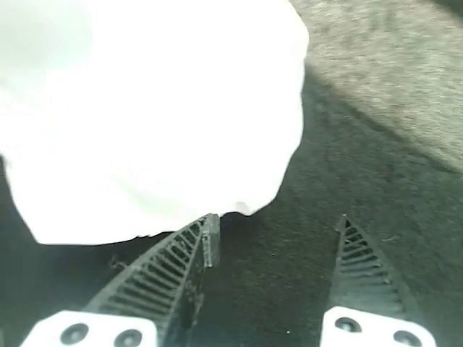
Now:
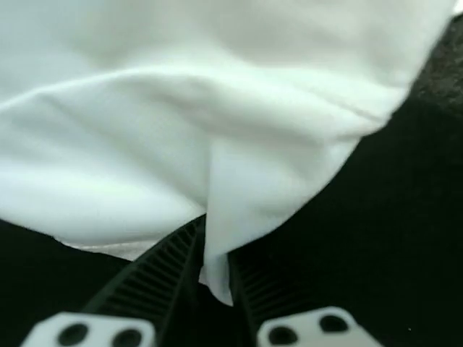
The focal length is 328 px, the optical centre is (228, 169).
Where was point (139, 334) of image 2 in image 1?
on the gripper
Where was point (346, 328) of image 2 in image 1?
on the gripper
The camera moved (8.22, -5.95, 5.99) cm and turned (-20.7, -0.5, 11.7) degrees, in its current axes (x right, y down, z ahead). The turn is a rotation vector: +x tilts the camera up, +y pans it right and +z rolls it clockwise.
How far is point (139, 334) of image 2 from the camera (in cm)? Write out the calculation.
Match in image 1: it moves with the camera, so can't triangulate
Estimated depth ≈ 8.8 cm
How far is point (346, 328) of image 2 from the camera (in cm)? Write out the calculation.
Match in image 1: it moves with the camera, so can't triangulate
Estimated depth ≈ 9.0 cm
